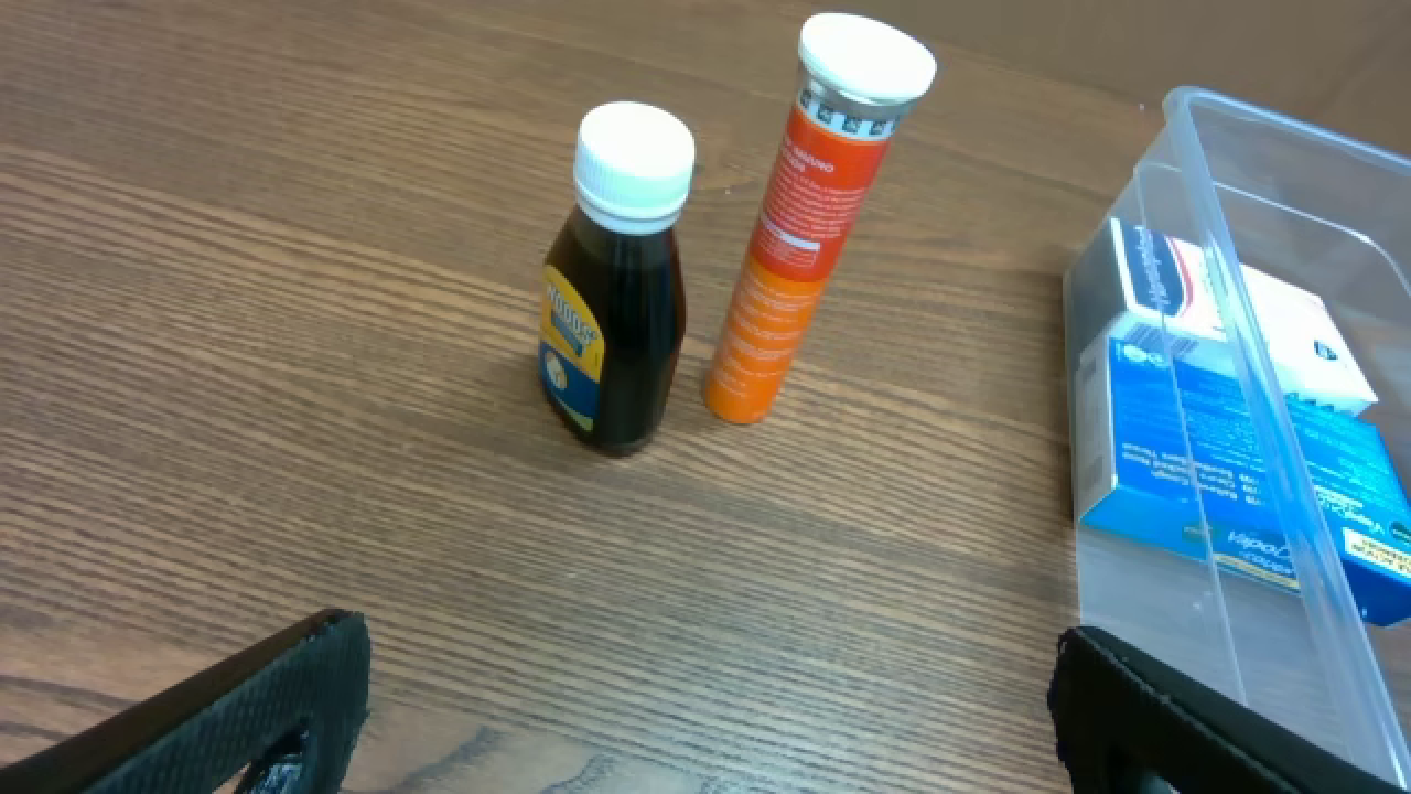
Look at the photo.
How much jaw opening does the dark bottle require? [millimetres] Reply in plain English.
42 mm wide.
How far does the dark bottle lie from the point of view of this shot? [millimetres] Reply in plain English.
That's 196 mm.
